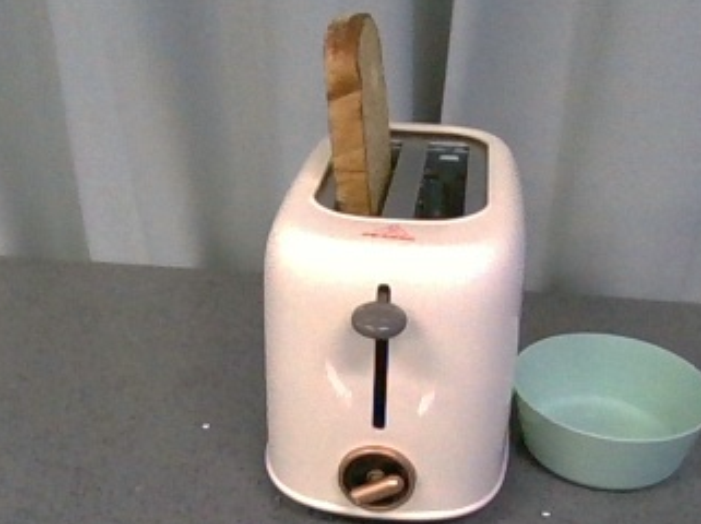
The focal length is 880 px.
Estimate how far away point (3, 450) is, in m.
0.530
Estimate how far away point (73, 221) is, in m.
0.766
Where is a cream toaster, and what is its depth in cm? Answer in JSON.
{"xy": [394, 308], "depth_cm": 37.4}
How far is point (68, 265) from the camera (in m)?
0.772
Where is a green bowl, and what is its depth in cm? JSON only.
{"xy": [612, 407], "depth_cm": 57.6}
